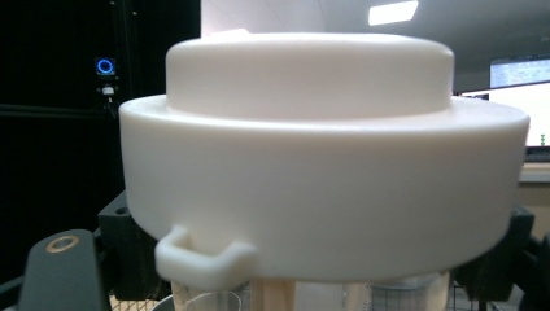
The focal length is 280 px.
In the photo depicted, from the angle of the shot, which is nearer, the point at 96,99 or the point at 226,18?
the point at 96,99

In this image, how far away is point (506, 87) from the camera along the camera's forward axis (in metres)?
1.560

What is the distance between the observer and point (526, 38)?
4526mm

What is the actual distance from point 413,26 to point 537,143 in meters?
3.417

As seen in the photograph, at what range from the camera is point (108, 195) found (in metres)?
1.299

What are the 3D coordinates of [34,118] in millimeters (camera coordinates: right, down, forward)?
(-839, -129, 978)

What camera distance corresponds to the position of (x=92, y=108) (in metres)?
1.212

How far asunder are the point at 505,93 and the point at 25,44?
223.9 centimetres

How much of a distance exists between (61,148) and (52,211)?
247 mm

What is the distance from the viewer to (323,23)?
4129 millimetres

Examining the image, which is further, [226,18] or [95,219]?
[226,18]

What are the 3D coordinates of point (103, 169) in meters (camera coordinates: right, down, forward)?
(-0.777, 0.063, 1.272)

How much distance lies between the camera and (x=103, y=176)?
1274 millimetres

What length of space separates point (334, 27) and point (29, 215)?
14.036 feet

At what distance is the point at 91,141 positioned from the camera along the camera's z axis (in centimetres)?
121.4

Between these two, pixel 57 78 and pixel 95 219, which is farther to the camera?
pixel 95 219

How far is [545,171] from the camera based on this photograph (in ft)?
4.154
